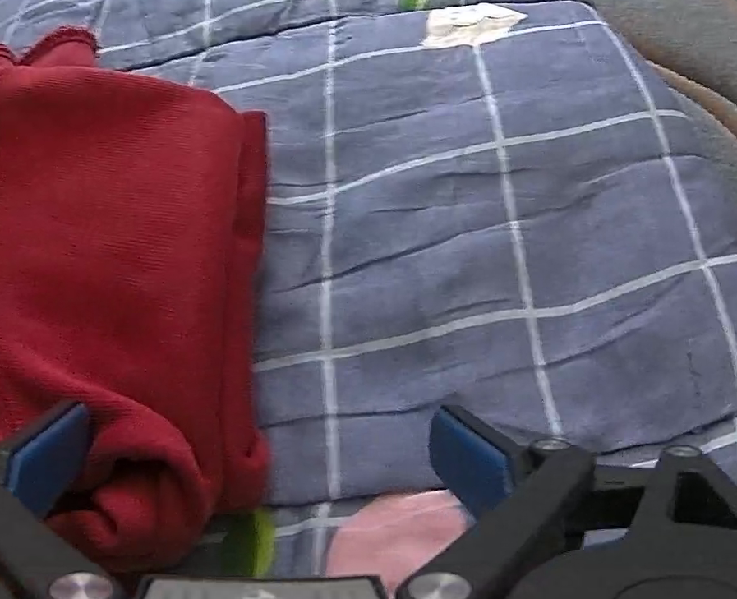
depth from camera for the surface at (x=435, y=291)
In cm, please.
~20.4 cm
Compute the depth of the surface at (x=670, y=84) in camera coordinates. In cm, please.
~29.2 cm
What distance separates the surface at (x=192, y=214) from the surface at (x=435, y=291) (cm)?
~8.3 cm
